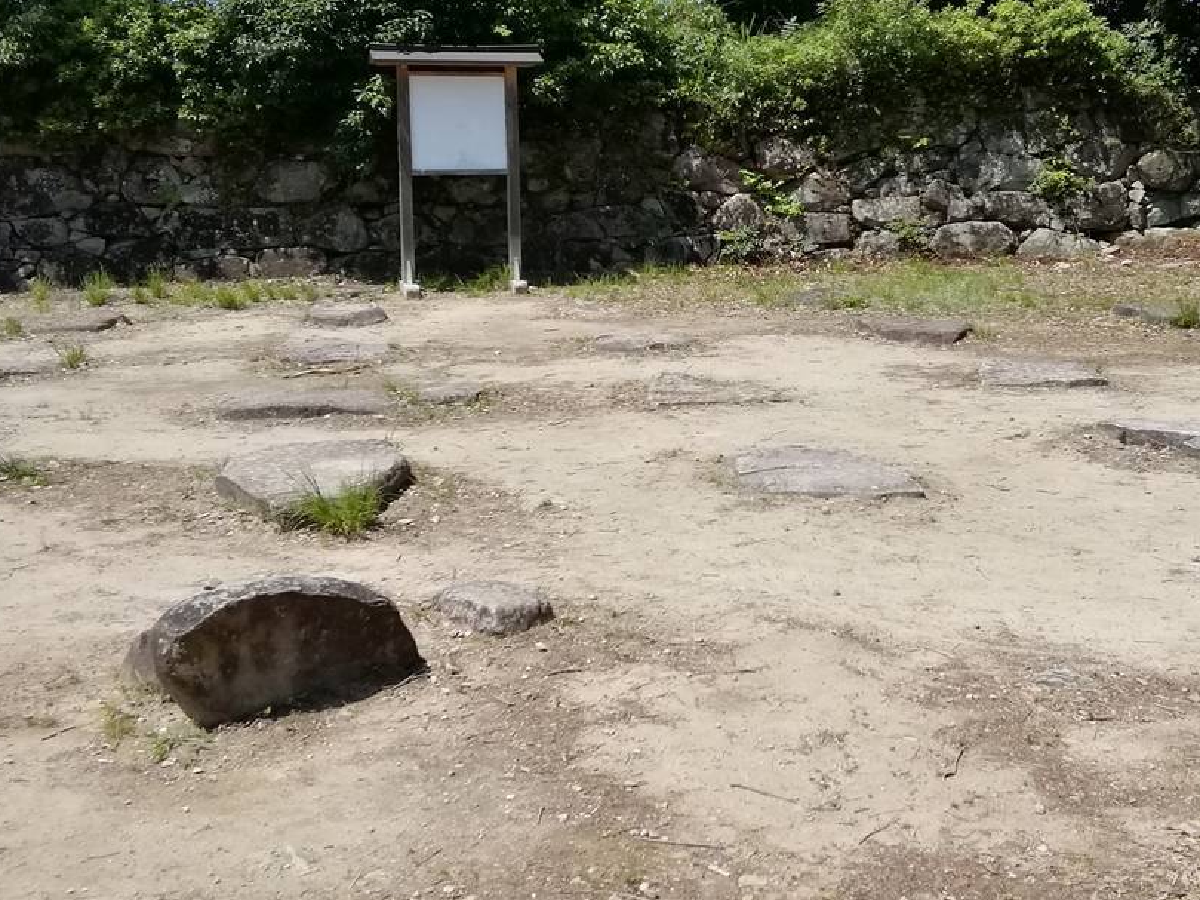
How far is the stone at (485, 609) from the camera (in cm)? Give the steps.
Edges: (432, 609), (553, 609)
Actual span ≈ 36.8 cm
Span in pixels = 553 - 432 = 121 px
Focal length ≈ 1340 px
Distance from the camera = focal length × actual span / span in pixels = 1340 × 36.8 / 121 = 407.5 cm
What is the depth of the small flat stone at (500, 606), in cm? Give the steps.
Edges: (431, 605), (553, 613)
Actual span ≈ 37.2 cm
Span in pixels = √((553 - 431)² + (613 - 605)²) = 122 px
Distance from the camera = focal length × actual span / span in pixels = 1340 × 37.2 / 122 = 408.6 cm
